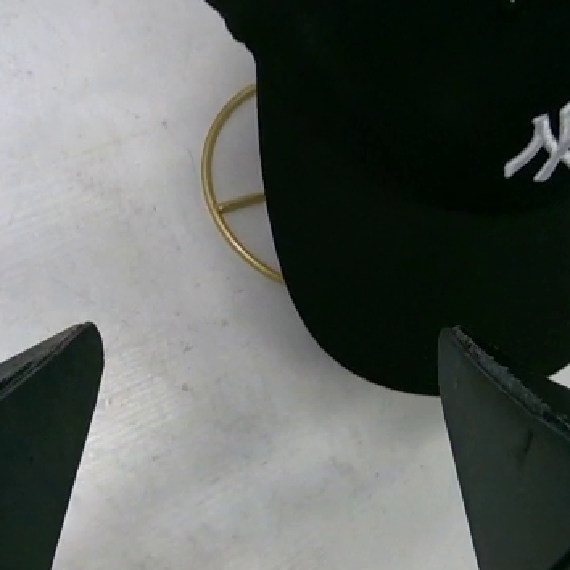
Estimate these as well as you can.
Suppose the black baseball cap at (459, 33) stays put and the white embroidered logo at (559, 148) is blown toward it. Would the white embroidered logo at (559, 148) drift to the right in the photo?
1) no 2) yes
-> 1
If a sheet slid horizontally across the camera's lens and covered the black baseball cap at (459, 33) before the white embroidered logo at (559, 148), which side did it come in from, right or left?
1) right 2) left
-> 2
